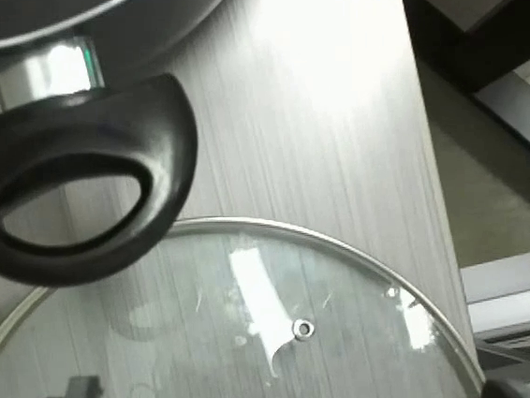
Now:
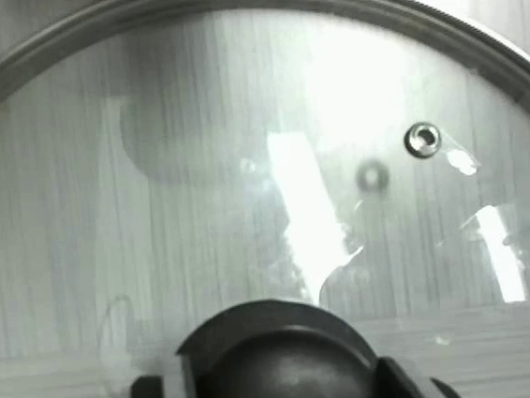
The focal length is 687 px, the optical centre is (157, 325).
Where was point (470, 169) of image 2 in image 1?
[331, 336]
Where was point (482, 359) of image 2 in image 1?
out of view
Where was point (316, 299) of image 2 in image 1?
out of view
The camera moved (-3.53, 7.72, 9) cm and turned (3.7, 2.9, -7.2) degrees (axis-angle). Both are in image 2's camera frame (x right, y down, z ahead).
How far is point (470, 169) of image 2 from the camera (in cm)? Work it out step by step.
In image 1: (331, 336)
Lens distortion: small
With the camera's turn undone = (331, 336) rotated by (-3.7, -2.9, 7.2) degrees = (290, 399)
Parallax in y = 399 - 169 = 230 px
Pixels from centre = 399 - 325 = 74 px
Depth = (focal length * move down - pixels from centre * move ahead) / parallax = (687 * 7.72 - 74 * 9) / 230 = (5303.64 - 666) / 230 = 4637.64 / 230 = 20.2 cm
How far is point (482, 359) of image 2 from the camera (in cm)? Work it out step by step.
In image 1: out of view, so can't triangulate
Depth: about 20.3 cm
